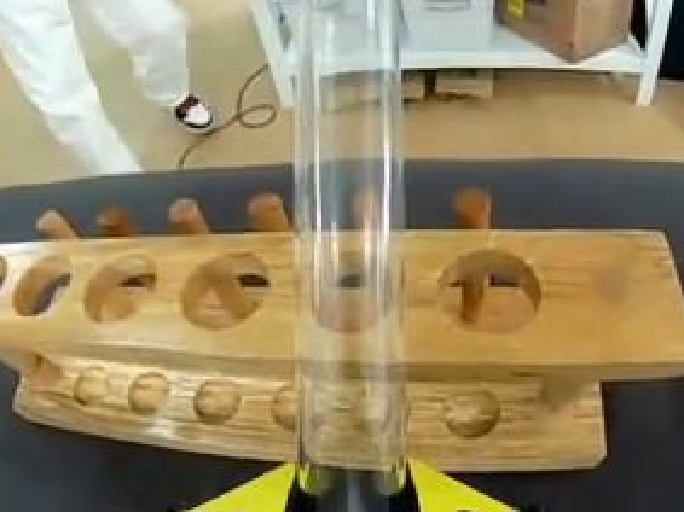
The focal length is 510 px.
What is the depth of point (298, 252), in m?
0.099
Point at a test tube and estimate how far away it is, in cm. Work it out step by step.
Location: (346, 208)
Edge pixels: (297, 384), (401, 383)
Apparent span = √((401 - 297)² + (384 - 383)²) = 104 px
Physical span ≈ 2.0 cm
Distance from the camera = focal length × physical span / apparent span = 510 × 2.0 / 104 = 9.8 cm
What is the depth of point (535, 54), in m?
1.308
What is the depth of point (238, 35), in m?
1.962
